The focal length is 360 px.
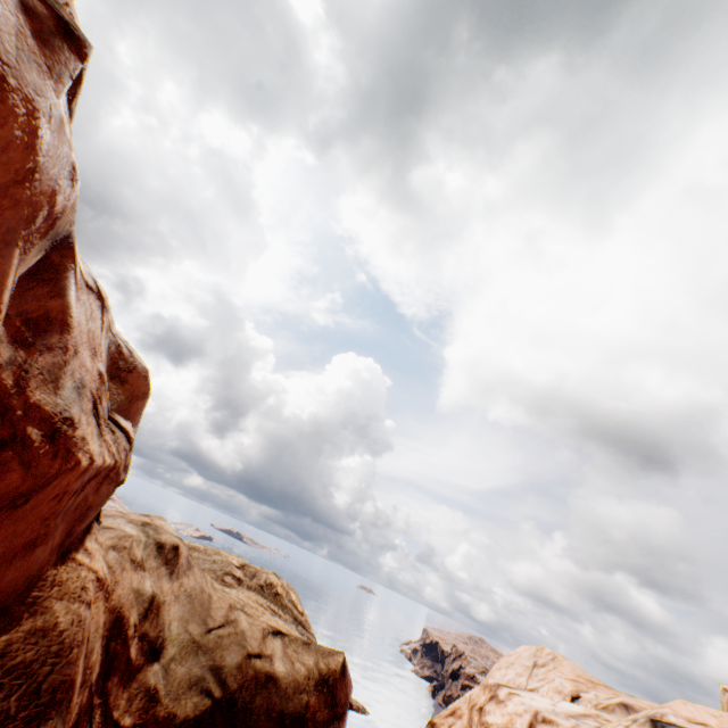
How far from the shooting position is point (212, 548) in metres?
13.5

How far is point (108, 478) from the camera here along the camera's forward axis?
6.11 meters

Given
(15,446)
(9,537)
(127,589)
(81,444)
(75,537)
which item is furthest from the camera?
(127,589)

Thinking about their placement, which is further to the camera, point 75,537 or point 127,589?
point 127,589

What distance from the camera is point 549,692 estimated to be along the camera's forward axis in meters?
45.5

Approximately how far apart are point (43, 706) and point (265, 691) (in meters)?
4.55

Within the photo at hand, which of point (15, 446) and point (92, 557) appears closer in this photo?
point (15, 446)

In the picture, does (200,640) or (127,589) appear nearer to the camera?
(127,589)

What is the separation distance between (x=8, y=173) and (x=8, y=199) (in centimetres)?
23

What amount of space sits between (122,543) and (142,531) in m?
1.98

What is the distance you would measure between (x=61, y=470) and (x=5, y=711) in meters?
2.19

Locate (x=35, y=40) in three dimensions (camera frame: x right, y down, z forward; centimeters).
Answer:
(-266, -262, 295)

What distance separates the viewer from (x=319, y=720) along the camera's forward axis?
23.2ft

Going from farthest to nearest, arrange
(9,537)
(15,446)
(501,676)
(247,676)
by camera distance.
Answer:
(501,676)
(247,676)
(9,537)
(15,446)

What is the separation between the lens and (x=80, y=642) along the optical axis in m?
4.34

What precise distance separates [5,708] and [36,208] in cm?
472

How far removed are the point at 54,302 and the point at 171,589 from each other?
23.0 ft

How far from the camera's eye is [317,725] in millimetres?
6988

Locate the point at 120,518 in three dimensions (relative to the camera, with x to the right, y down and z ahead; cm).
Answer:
(-593, 374, 884)

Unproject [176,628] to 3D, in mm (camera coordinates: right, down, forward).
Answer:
(-3815, 5392, 7422)

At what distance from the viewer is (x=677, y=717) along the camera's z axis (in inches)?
673

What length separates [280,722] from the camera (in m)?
6.64

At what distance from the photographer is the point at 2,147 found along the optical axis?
2680 millimetres
